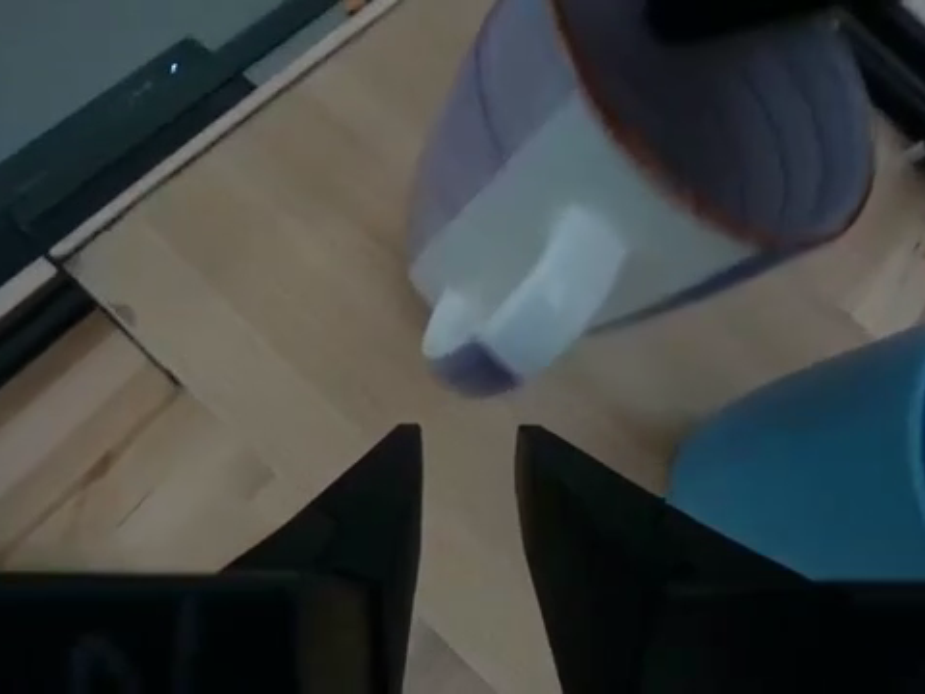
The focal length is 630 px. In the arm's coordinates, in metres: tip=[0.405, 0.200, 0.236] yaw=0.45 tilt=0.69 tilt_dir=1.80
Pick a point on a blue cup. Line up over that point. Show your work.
Blue cup: pixel (856, 471)
Where the gripper would land: (403, 505)
Gap right in the image ~ 0.080 m
Gap up in the image ~ 0.001 m
Image right, in the arm's axes = (cos(yaw), sin(yaw)) = (cos(0.45), sin(0.45)) = (0.900, 0.435)
Image up, in the arm's axes = (-sin(yaw), cos(yaw)) = (-0.435, 0.900)
Move = gap right * image right + gap up * image up = 0.080 * (0.900, 0.435) + 0.001 * (-0.435, 0.900) = (0.072, 0.036) m
Target = tip + move = (0.405, 0.200) + (0.072, 0.036) = (0.477, 0.236) m
Distance to move = sqrt(0.072**2 + 0.036**2) = 0.080 m
Already lined up (within 0.02 m)? 0.080 >= 0.02, so no
